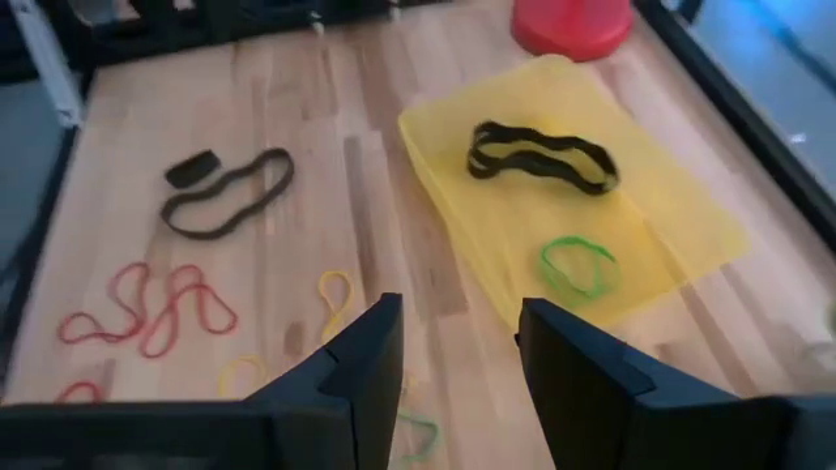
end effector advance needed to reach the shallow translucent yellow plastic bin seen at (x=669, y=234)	25.9 cm
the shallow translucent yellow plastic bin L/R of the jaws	Right
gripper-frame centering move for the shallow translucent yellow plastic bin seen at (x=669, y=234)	20.6 cm to the right, 7.6 cm down
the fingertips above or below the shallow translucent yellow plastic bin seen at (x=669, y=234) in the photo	Below
